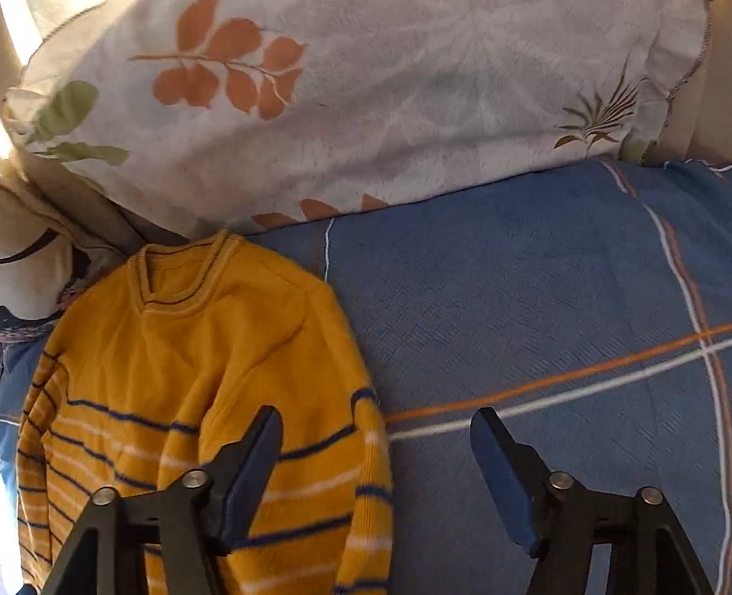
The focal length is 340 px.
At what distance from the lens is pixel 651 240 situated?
0.154 meters

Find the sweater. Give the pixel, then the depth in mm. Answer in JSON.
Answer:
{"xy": [228, 372], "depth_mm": 170}

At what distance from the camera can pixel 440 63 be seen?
0.444 ft

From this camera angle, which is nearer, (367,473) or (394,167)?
(367,473)

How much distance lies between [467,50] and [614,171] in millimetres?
155

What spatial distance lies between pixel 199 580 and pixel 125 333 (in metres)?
0.265

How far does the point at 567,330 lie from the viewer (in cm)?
15.4

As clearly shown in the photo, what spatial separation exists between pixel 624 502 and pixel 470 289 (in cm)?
14.0

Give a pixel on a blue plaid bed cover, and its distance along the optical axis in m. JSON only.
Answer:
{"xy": [574, 328], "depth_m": 0.152}

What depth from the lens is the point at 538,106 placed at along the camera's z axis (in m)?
0.160

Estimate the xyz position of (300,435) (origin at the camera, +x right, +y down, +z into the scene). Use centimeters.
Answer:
(-3.4, 6.9, 15.8)

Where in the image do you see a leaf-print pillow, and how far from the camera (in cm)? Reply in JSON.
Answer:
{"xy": [354, 81], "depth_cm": 14.4}

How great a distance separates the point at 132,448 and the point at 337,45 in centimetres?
26.0

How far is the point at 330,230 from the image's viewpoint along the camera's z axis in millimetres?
240

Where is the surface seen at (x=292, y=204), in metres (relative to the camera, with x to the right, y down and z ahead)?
(-0.053, -0.068, 0.235)

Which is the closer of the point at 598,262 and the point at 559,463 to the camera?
the point at 559,463

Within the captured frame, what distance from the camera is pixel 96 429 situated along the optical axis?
0.201m

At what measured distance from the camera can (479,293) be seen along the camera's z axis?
180mm

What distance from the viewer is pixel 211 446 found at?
0.484 feet

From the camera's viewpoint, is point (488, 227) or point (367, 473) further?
point (488, 227)
